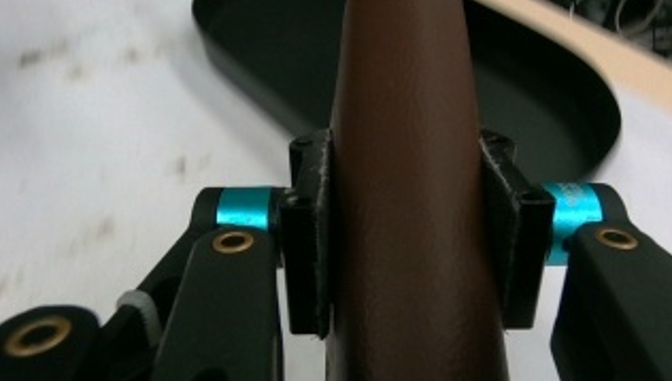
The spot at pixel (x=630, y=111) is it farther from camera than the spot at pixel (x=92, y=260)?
yes
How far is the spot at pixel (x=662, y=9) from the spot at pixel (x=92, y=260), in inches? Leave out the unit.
66.4
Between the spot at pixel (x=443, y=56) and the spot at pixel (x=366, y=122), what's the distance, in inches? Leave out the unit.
1.0
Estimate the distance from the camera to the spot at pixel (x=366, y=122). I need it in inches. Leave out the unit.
4.0
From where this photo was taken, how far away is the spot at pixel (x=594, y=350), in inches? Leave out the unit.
2.7
